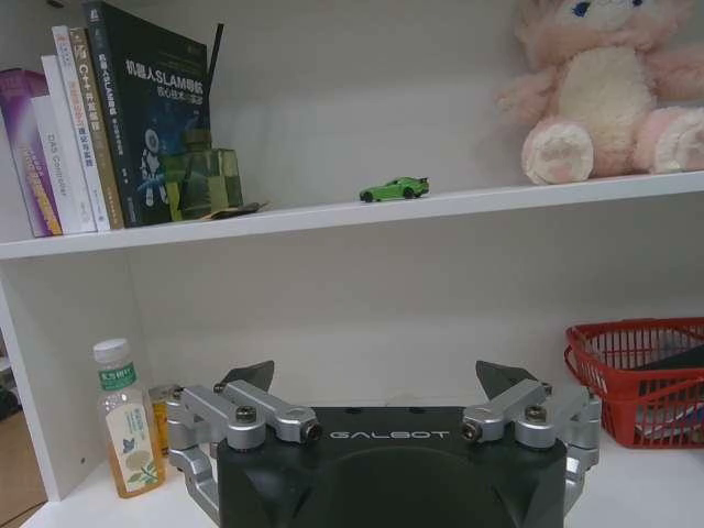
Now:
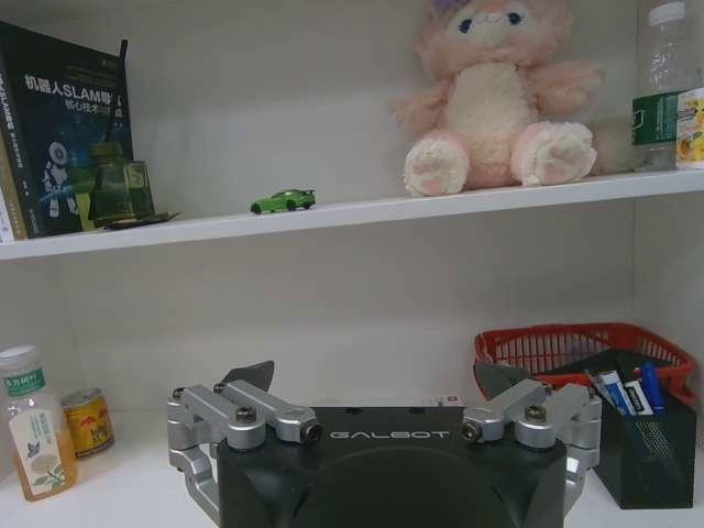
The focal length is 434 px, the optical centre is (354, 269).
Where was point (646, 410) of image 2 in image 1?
out of view
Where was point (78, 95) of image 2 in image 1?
[168, 81]
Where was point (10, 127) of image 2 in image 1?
[112, 112]
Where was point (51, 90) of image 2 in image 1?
[146, 76]
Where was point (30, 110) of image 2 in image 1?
[129, 96]
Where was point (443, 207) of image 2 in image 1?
[583, 194]
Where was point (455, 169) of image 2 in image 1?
[587, 156]
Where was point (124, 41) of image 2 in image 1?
[221, 25]
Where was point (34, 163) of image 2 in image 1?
[133, 150]
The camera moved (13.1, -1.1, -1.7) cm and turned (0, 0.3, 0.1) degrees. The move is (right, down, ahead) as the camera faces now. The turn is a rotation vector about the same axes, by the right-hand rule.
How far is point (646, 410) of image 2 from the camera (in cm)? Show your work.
In image 1: out of view, so can't triangulate
Estimated depth ≈ 47.1 cm
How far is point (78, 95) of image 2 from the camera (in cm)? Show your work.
In image 1: (168, 81)
Lens distortion: small
Corrected for the turn = (168, 81) rotated by (0, -0.3, -0.1) degrees = (165, 81)
Parallax in x = 165 - 78 = 87 px
Pixels from centre = 165 - 354 = -189 px
Depth = (focal length × move right - pixels from centre × move ahead) / parallax = (434 × 13.1 - (-189) × (-1.7)) / 87 = (5685.4 - 321.3) / 87 = 5364.1 / 87 = 61.7 cm
